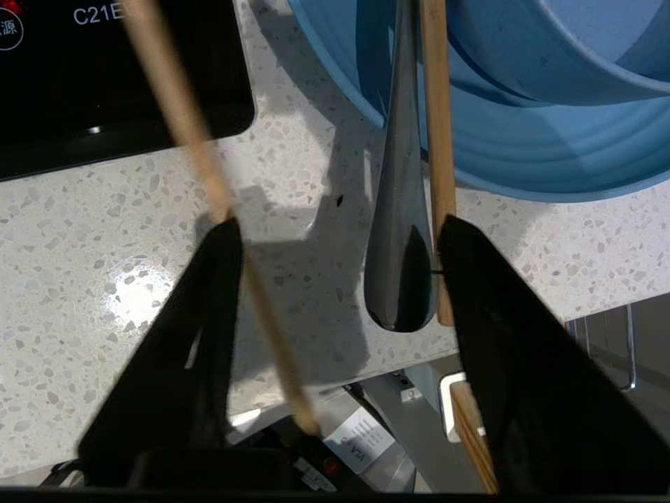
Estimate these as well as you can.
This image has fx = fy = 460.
If I'm looking through this camera, how far away is the point at (296, 364)?

0.166 m

is the light-blue plate at (548, 161) further away than 0.09 m from cam
(Y/N)

Y

What's the depth to the point at (147, 50)?

0.138 m

Which one's nearer, the point at (118, 187) or the point at (308, 35)?

the point at (308, 35)

Determine whether the point at (652, 284) is positioned at a distance of less than 0.1 m from the camera. (Y/N)

N

